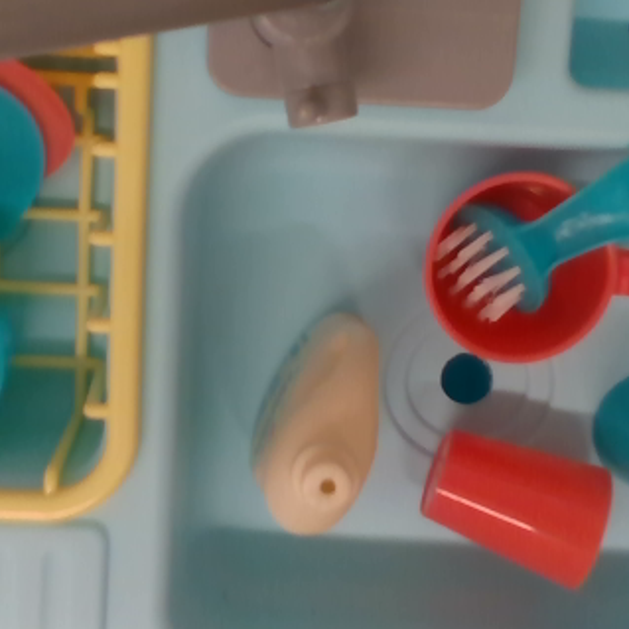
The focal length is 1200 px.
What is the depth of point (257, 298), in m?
0.41
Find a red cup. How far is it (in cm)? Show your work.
Pixel: (531, 505)
Edge pixels: (426, 482), (604, 533)
Span in pixels = √((604 − 426)² + (533 − 482)²) = 185 px
True span ≈ 5.8 cm
Depth = focal length × true span / span in pixels = 1200 × 5.8 / 185 = 37.6 cm
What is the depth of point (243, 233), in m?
0.40
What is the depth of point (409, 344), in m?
0.41
